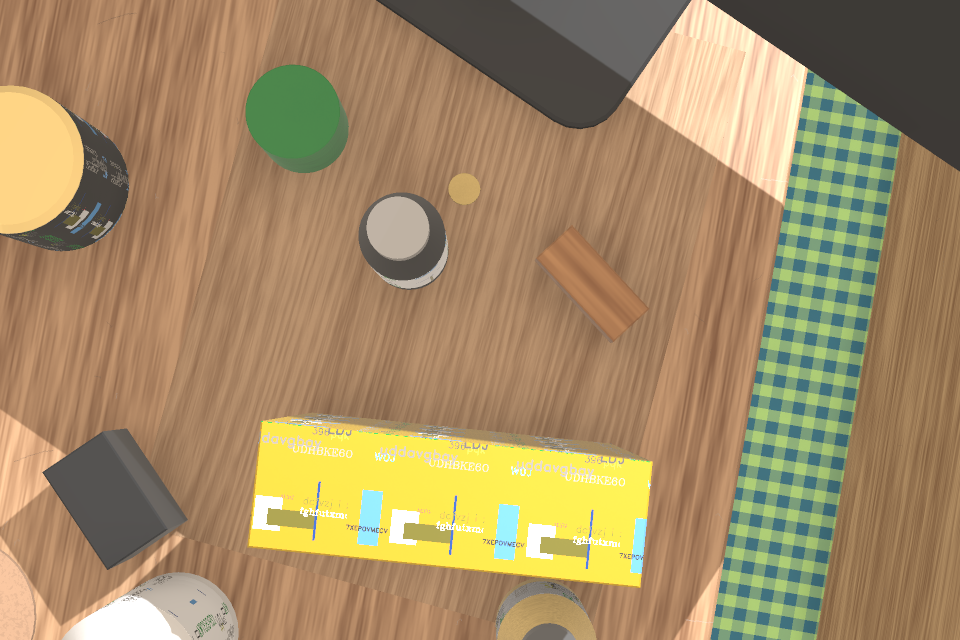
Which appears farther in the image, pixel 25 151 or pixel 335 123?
pixel 335 123

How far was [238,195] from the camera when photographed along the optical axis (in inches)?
34.78

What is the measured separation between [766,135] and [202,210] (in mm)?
321

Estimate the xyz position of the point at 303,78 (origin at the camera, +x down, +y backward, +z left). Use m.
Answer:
(-0.128, -0.828, 0.093)

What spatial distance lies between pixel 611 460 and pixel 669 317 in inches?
8.92

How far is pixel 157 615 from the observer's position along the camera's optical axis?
0.738 meters

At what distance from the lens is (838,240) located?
176.7cm

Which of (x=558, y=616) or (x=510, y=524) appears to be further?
(x=558, y=616)

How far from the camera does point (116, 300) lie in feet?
2.891

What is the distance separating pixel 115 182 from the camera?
0.847 metres

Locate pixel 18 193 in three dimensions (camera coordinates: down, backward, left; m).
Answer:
(-0.062, -0.773, 0.228)

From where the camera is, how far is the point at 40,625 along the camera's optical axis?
874 mm

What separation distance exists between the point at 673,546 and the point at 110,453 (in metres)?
0.312

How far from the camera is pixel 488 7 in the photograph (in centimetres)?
87.8

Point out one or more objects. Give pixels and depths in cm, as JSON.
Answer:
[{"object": "block", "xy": [115, 496], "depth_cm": 81.8}, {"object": "cylinder", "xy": [297, 118], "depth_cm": 82.7}]

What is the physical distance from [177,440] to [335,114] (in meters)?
0.205

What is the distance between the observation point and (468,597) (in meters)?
0.874
